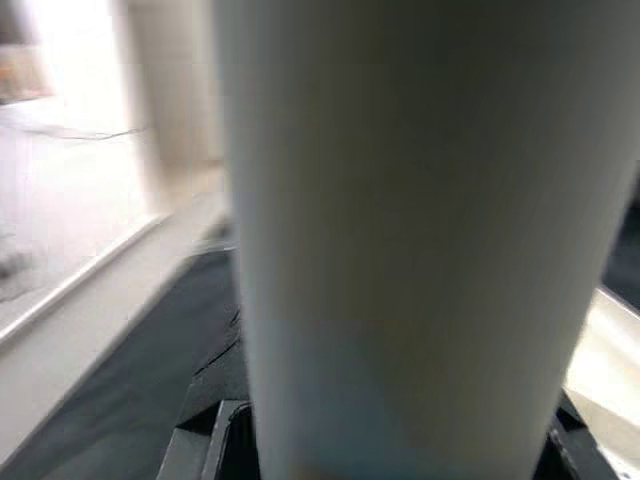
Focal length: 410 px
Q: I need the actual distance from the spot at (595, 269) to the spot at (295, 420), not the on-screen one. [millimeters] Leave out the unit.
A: 50
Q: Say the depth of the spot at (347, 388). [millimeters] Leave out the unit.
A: 60
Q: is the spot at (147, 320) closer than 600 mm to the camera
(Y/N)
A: Y.
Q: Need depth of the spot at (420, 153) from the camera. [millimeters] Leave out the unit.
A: 45
